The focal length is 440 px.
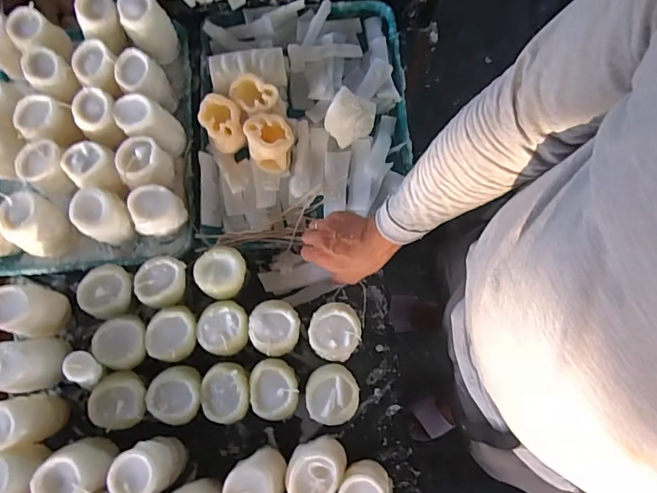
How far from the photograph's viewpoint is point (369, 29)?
30.49 inches

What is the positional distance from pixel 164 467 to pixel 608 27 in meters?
0.625

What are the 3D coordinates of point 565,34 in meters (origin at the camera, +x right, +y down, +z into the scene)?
(0.172, -0.153, 0.318)

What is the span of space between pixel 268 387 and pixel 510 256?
1.244 feet

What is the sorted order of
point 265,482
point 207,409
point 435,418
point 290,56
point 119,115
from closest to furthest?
point 265,482 < point 207,409 < point 119,115 < point 290,56 < point 435,418

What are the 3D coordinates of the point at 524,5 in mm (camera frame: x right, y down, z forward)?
(687, -840, 1540)

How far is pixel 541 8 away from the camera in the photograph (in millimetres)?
1534

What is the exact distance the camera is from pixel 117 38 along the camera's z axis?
70.3 centimetres

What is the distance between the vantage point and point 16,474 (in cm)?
54.3

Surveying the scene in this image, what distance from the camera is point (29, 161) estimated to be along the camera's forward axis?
2.085ft

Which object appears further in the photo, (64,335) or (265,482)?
(64,335)

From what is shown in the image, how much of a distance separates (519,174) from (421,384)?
955 mm

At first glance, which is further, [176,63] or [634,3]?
[176,63]

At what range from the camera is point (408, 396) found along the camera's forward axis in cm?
124.7

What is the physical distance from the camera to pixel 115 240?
0.665 metres

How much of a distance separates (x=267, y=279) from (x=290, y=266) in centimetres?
4.0

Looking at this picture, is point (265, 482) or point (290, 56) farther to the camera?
point (290, 56)

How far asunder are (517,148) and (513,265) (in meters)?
0.143

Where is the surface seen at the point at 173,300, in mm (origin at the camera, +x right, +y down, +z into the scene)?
(-225, 79, 638)

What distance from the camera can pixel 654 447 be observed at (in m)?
0.233

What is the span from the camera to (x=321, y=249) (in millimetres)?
587

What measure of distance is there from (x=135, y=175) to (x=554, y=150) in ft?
1.755

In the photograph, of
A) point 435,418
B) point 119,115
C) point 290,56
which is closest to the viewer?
point 119,115
